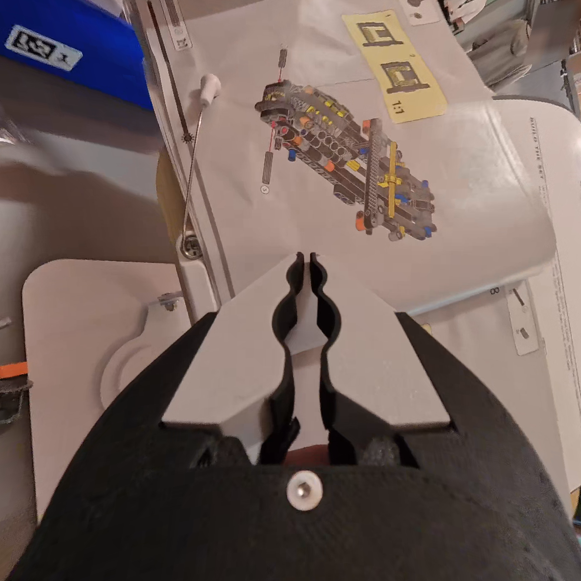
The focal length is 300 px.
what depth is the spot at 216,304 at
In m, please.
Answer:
~0.140m
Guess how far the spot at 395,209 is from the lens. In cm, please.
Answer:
~14.9cm
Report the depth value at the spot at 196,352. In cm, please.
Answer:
~8.2cm
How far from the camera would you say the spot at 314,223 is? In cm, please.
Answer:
~14.4cm
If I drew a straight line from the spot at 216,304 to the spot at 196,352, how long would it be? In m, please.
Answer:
~0.059m
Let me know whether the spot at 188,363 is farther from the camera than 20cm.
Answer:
No
